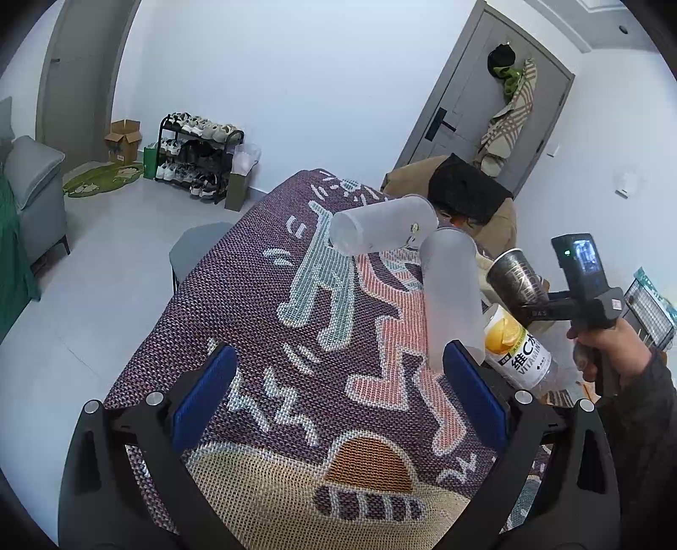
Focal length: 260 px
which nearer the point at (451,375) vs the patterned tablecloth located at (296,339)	The point at (451,375).
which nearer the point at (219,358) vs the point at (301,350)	The point at (219,358).
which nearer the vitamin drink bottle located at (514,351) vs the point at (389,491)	The point at (389,491).
